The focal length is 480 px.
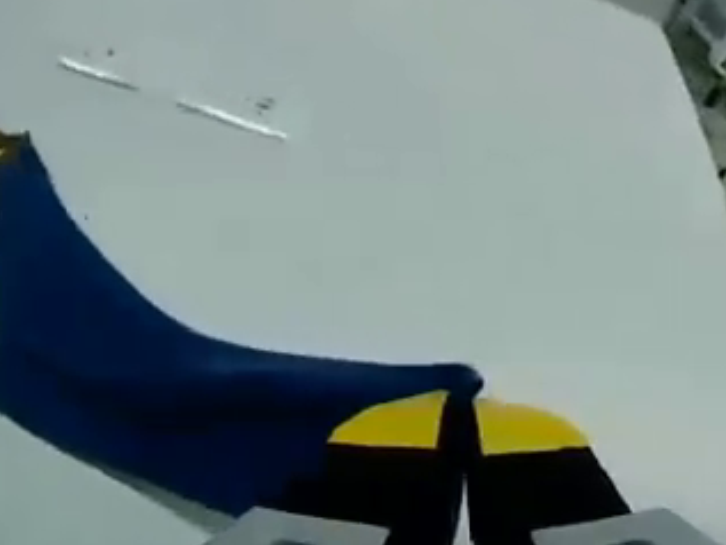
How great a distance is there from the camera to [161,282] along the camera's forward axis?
1.011ft

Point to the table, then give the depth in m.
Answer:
[427, 92], 0.456 m

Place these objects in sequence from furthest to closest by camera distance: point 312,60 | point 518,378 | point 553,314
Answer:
point 312,60
point 553,314
point 518,378

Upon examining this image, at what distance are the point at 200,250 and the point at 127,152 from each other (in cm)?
12.4

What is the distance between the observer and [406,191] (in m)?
0.379

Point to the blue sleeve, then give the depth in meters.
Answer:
(172,378), 0.260 meters

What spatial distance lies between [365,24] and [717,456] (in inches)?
22.26

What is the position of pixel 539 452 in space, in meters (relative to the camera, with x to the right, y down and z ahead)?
(0.031, 0.034, 0.081)

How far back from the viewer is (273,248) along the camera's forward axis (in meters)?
0.335

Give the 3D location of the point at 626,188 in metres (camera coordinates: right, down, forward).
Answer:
(0.252, -0.075, 0.414)

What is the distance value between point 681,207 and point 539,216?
0.175m

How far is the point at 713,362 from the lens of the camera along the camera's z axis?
31.0cm

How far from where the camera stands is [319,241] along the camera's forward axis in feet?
1.123

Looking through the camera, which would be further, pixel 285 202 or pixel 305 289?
pixel 285 202

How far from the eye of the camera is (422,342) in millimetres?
308

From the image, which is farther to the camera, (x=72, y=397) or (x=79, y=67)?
(x=79, y=67)

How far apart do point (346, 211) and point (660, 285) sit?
264 millimetres

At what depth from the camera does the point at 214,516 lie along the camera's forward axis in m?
0.234

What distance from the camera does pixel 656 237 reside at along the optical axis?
0.381 m
